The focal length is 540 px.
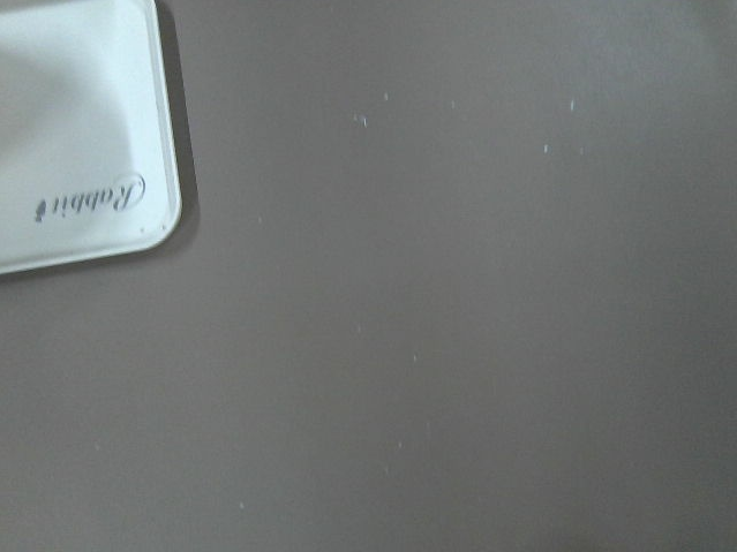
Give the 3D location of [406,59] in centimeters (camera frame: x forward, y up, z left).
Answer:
(44.2, 17.8, -3.1)

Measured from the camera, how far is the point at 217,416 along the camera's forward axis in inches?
15.97

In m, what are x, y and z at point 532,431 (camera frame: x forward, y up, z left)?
(0.400, -0.116, -0.122)

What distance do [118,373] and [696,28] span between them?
0.541 metres

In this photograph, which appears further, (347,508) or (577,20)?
(577,20)

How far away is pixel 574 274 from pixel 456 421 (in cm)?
14.5

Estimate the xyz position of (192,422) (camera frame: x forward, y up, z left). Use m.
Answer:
(0.405, -0.111, 0.133)

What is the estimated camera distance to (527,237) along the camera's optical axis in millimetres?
420

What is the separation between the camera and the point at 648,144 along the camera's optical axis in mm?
428

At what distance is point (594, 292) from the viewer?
41.3 cm

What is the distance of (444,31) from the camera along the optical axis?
44.4cm

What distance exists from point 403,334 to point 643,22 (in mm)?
325

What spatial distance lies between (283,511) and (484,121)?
0.339 meters

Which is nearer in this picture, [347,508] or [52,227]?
[347,508]

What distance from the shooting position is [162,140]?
0.434 m

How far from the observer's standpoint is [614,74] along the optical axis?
43.6 centimetres

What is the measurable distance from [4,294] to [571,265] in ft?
1.456

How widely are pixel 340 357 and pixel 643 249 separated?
24.9cm

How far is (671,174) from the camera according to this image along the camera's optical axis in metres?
0.425

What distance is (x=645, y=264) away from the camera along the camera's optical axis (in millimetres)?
416
